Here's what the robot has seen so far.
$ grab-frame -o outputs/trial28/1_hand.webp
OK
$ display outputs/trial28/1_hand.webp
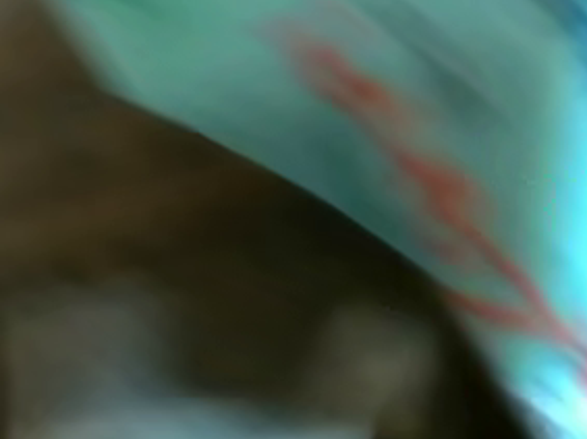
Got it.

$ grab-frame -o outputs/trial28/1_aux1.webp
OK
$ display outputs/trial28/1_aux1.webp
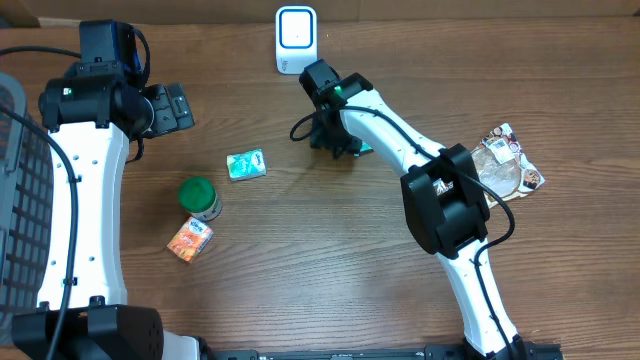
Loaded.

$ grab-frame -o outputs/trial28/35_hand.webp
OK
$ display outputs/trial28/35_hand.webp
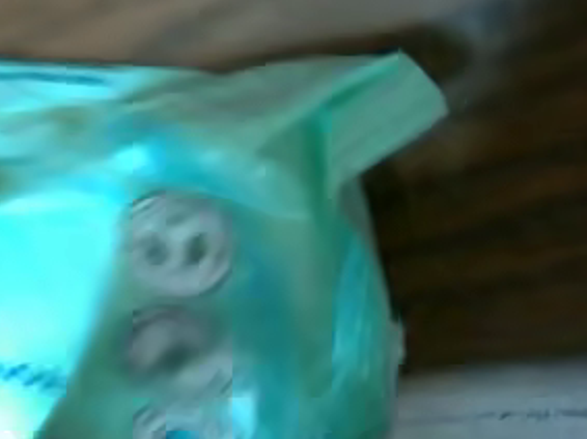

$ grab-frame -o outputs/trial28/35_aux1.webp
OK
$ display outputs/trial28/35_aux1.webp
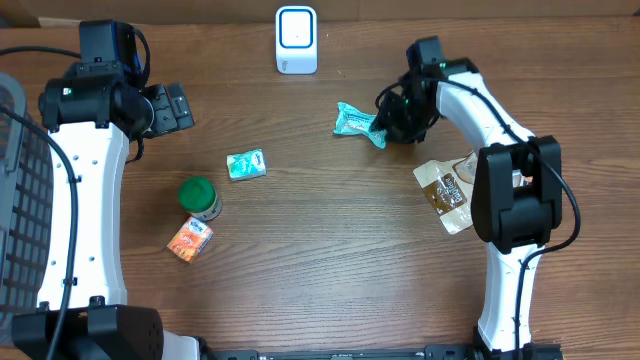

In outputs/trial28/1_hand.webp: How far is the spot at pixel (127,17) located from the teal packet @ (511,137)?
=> The distance is about 4.9 cm.
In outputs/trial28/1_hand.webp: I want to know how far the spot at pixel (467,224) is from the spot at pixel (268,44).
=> Around 3.4 cm.
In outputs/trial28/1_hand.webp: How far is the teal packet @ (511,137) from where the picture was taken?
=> Approximately 8.7 cm.
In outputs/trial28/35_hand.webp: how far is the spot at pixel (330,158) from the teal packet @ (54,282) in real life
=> Somewhere around 4.3 cm.
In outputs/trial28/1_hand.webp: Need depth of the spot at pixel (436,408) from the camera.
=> Looks like 9.5 cm.
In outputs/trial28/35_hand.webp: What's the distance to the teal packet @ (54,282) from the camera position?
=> The camera is 9.2 cm from the teal packet @ (54,282).
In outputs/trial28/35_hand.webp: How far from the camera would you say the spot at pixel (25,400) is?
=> 9.6 cm, roughly.
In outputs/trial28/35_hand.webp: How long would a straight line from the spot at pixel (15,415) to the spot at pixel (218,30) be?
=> approx 6.4 cm
